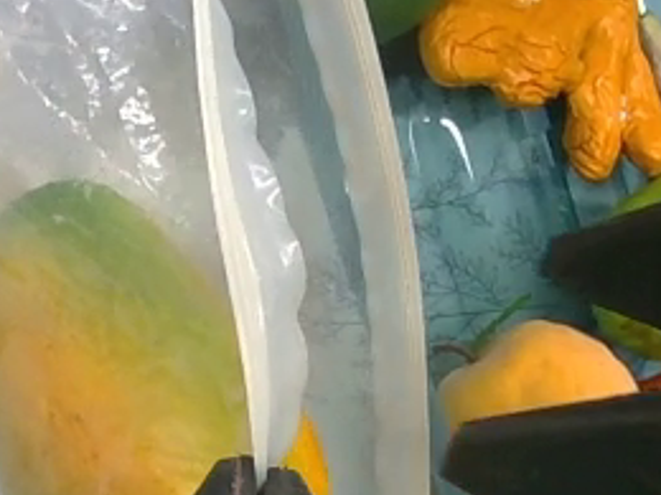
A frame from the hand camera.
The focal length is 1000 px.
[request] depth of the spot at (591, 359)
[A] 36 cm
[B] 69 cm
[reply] [A]
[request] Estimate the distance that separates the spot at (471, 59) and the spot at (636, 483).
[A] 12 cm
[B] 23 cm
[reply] [B]
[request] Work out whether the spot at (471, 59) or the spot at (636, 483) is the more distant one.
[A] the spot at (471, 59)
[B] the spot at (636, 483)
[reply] [A]
